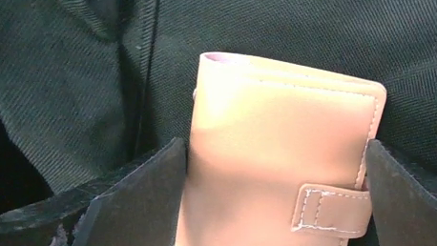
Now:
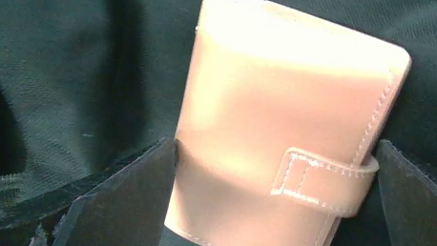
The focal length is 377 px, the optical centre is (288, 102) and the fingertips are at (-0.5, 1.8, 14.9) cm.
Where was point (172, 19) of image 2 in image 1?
[178, 92]
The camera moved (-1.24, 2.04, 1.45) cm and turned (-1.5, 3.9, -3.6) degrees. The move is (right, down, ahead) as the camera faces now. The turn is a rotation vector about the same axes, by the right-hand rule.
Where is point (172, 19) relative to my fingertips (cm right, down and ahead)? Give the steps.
Same point in image 1: (178, 92)
Lens distortion: small
Without the rotation = (178, 92) rotated by (1.5, -3.9, 3.6) degrees = (151, 74)
Disparity in y = 74 - 19 = 55 px
Pixels from centre = 74 - 102 = -28 px
Depth = (focal length * move down - pixels from centre * move ahead) / disparity = (377 * 2.04 - (-28) * 1.45) / 55 = (769.08 - (-40.6)) / 55 = 809.68 / 55 = 14.7 cm
Right of the camera = (x - centre x) * depth / focal length = (172 - 288) * 14.7 / 377 = -4.5 cm
Down from the camera = (y - centre y) * depth / focal length = (19 - 102) * 14.7 / 377 = -3.2 cm
Offset = (right, down, depth) - fingertips = (-4.5, -3.2, 14.7) - (-0.5, 1.8, 14.9) = (-4.0, -5.0, -0.2) cm
If I closed now, would that point be between the fingertips? no
